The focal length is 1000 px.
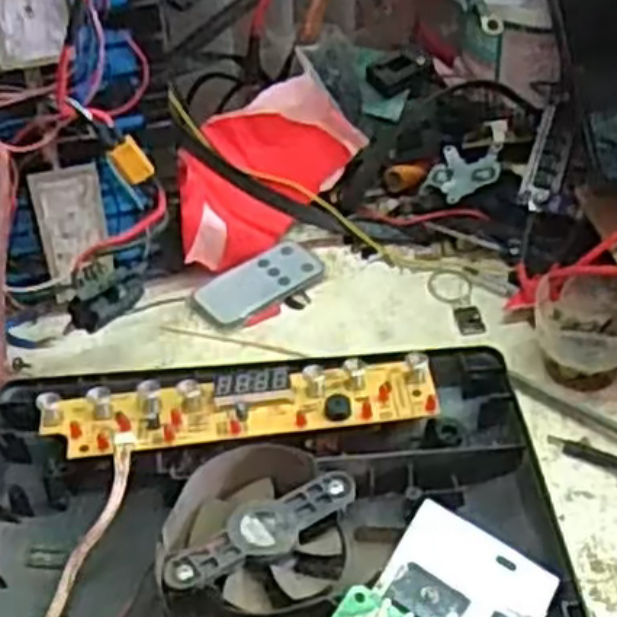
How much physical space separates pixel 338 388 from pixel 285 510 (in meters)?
0.07

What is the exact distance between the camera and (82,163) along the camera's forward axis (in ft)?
1.91

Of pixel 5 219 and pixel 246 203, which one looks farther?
pixel 246 203

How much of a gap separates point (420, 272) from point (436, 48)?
0.21 meters

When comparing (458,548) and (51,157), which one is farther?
(51,157)

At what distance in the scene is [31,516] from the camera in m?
0.49

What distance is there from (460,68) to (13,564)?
49.3 cm

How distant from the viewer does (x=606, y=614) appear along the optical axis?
1.534 feet

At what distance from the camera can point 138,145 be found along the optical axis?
0.58m

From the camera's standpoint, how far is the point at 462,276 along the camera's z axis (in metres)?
0.66

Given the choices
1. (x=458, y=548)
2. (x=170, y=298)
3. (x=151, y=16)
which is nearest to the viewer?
(x=458, y=548)

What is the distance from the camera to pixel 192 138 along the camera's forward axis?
2.141 feet

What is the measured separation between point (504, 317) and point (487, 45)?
236 mm

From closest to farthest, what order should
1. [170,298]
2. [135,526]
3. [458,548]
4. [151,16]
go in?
[458,548] < [135,526] < [151,16] < [170,298]

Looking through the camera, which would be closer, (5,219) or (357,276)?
(5,219)

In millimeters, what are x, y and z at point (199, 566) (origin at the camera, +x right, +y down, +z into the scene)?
(-49, 117, 451)

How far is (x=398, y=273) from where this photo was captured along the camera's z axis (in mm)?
673

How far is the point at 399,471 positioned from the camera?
49.8 cm

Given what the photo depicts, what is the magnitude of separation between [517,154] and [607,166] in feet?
0.45

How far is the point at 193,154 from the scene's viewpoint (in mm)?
650

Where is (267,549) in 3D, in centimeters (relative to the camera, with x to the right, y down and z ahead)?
(-1.9, 11.1, 45.7)

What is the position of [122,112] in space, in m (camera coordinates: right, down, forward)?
(-0.104, -0.110, 0.567)

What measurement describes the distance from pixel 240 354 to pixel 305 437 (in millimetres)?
105
